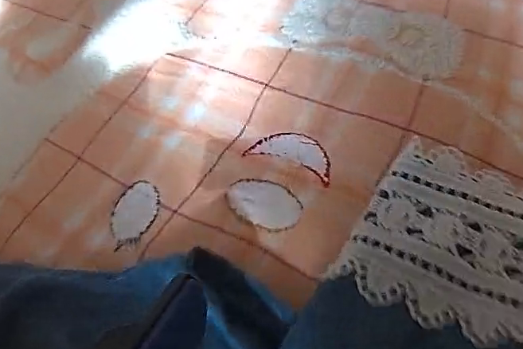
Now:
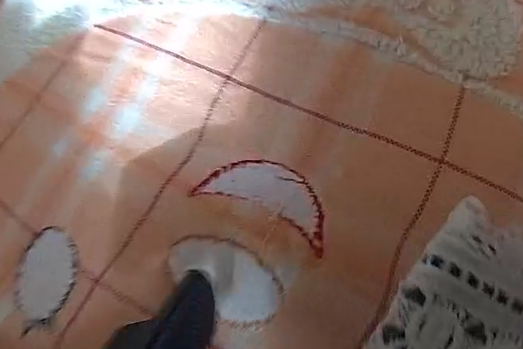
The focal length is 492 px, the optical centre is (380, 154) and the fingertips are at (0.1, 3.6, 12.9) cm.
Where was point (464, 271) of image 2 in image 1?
[411, 176]
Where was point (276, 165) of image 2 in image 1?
[299, 135]
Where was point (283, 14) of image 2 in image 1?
[303, 45]
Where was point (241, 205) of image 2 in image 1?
[276, 160]
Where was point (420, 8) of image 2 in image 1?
[396, 38]
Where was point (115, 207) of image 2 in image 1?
[188, 166]
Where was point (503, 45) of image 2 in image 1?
[452, 58]
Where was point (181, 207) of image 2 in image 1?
[235, 163]
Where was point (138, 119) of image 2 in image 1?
[204, 112]
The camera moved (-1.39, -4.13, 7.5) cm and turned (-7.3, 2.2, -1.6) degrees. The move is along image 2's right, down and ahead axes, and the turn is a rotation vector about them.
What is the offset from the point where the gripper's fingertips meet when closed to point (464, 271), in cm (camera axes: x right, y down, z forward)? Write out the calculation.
In image 1: (411, 176)
Lens distortion: small
Without the rotation = (411, 176) rotated by (7.3, -2.2, 1.6) degrees = (392, 114)
Parallax in y = 114 - 271 = -157 px
Pixels from centre = 114 - 154 = -40 px
Depth = (focal length * move down - pixels from centre * move ahead) / parallax = (492 * (-4.13) - (-40) * 7.5) / (-157) = (-2031.96 - (-300)) / (-157) = -1731.96 / (-157) = 11.0 cm
Right of the camera = (x - centre x) * depth / focal length = (464 - 380) * 11.0 / 492 = 1.9 cm
Down from the camera = (y - centre y) * depth / focal length = (271 - 154) * 11.0 / 492 = 2.6 cm
Offset = (right, down, depth) - fingertips = (1.9, 2.6, 11.0) - (0.1, 3.6, 12.9) = (1.8, -1.0, -1.9) cm
Between the fingers? maybe
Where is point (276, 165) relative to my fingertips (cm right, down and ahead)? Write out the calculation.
In image 1: (299, 135)
Lens distortion: small
Without the rotation = (299, 135) rotated by (7.3, -2.2, 1.6) degrees = (280, 69)
Parallax in y = 69 - 165 = -96 px
Pixels from centre = 69 - 154 = -85 px
Depth = (focal length * move down - pixels from centre * move ahead) / parallax = (492 * (-4.13) - (-85) * 7.5) / (-96) = (-2031.96 - (-637.5)) / (-96) = -1394.46 / (-96) = 14.5 cm
Right of the camera = (x - centre x) * depth / focal length = (276 - 380) * 14.5 / 492 = -3.1 cm
Down from the camera = (y - centre y) * depth / focal length = (165 - 154) * 14.5 / 492 = 0.3 cm
Offset = (right, down, depth) - fingertips = (-3.1, 0.3, 14.5) - (0.1, 3.6, 12.9) = (-3.2, -3.3, 1.6) cm
Between the fingers? no
